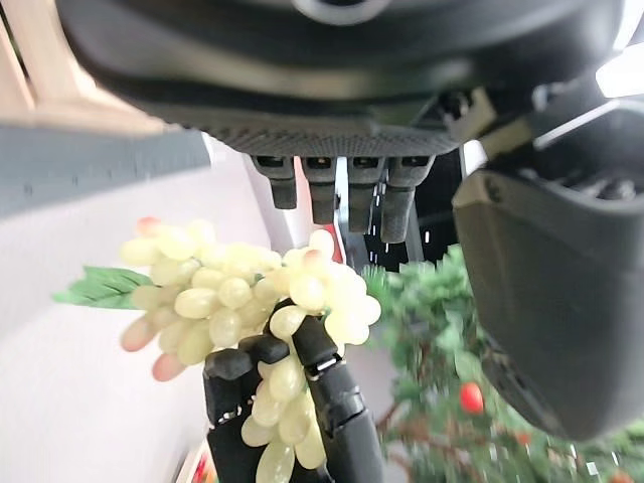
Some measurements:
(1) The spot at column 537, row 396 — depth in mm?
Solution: 84 millimeters
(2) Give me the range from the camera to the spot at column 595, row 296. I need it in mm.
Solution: 62 millimeters
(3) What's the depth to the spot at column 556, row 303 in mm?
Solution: 68 millimeters
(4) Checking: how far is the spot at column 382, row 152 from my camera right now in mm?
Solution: 78 millimeters
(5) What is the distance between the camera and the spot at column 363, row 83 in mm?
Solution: 51 millimeters
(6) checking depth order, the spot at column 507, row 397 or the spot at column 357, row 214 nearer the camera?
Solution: the spot at column 507, row 397
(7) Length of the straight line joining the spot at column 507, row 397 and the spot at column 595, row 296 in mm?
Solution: 49 millimeters
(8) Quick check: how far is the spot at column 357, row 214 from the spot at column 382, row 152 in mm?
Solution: 84 millimeters
